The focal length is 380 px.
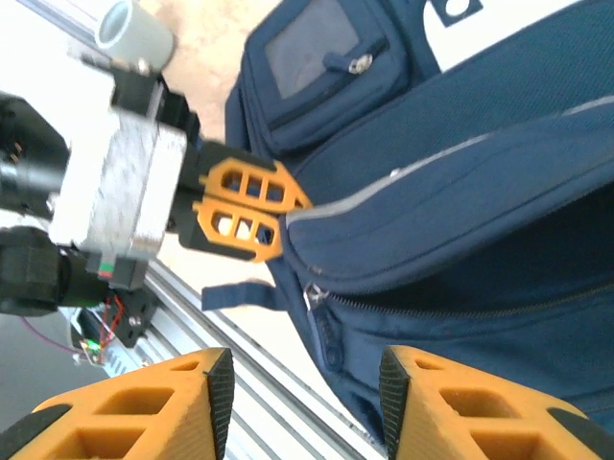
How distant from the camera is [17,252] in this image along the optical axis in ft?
1.220

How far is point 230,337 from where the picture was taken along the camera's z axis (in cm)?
38.1

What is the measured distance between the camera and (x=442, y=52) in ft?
0.781

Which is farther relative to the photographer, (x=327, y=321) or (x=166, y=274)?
(x=166, y=274)

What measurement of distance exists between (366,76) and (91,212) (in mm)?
220

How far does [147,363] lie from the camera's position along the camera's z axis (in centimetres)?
43.5

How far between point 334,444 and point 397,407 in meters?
0.266

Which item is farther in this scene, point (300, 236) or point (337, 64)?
point (337, 64)

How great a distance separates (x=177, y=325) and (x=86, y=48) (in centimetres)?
51.5

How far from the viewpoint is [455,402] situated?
73 millimetres

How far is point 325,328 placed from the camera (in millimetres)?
177

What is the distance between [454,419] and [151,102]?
16.0 centimetres

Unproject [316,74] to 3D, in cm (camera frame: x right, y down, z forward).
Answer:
(0.6, -12.3, 29.6)

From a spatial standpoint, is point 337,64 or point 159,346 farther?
point 159,346

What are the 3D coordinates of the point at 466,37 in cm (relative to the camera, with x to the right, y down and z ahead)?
(9.8, -11.8, 23.0)

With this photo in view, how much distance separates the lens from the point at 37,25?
56.8 cm

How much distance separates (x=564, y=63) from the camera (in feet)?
0.645

